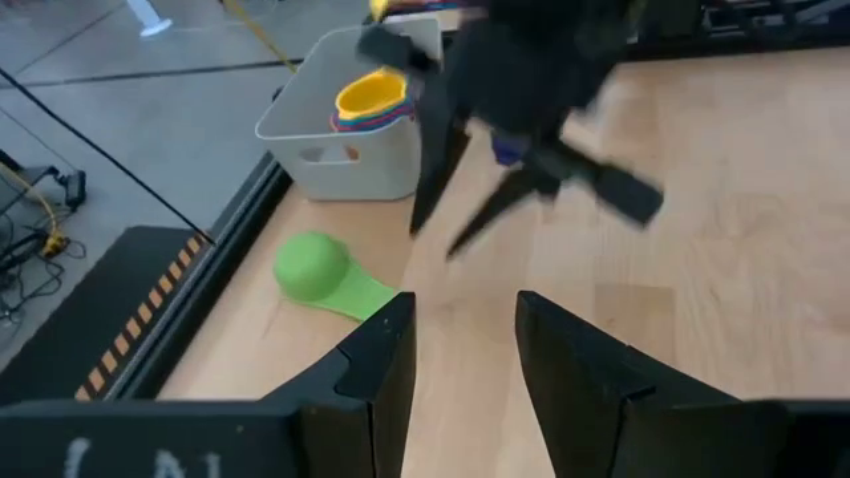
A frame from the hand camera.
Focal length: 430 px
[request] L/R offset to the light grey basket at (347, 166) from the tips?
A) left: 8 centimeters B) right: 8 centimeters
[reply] A
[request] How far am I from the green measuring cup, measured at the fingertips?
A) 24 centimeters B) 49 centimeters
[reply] A
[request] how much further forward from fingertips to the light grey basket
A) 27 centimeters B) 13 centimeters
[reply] A
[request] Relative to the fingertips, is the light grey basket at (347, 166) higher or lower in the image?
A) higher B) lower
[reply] A
